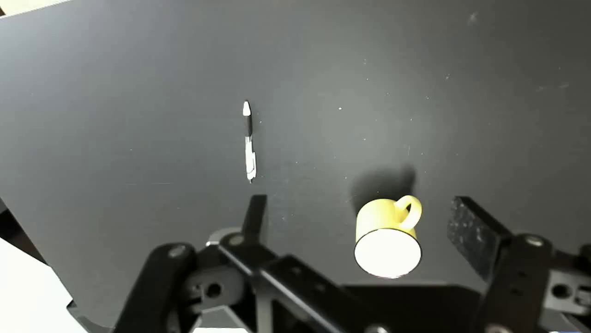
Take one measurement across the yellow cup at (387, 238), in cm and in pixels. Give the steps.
Actual span ≈ 11.8 cm
Opposite edges: (387, 278), (388, 199)
Span in pixels = √((388 − 387)² + (278 − 199)²) = 79 px
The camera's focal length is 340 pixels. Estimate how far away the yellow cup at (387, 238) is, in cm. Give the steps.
Depth = focal length × actual span ÷ span in pixels = 340 × 11.8 ÷ 79 = 50.8 cm
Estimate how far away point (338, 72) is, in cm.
46.0
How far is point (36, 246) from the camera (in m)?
0.732
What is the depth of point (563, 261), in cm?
11.4
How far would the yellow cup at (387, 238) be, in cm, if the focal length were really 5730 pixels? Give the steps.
Depth = focal length × actual span ÷ span in pixels = 5730 × 11.8 ÷ 79 = 855.9 cm
